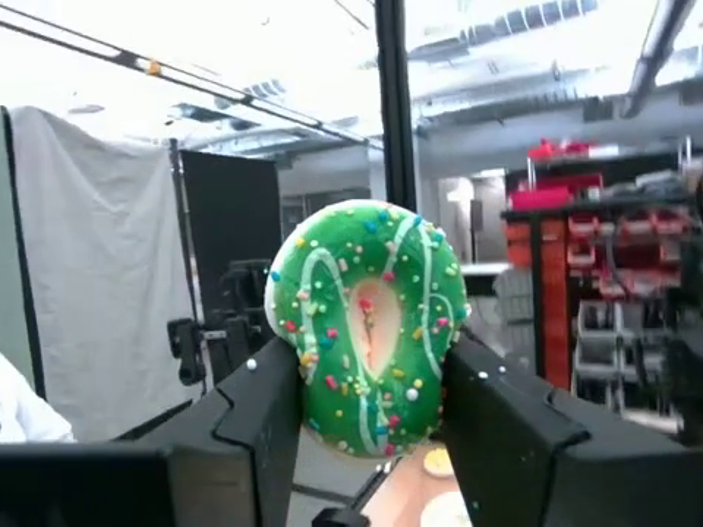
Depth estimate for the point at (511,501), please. 0.07 m
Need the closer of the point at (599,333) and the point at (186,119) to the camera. The point at (599,333)
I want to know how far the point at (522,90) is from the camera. 4.22 m
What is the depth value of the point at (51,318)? 2.13 m
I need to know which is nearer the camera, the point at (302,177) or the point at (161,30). The point at (161,30)
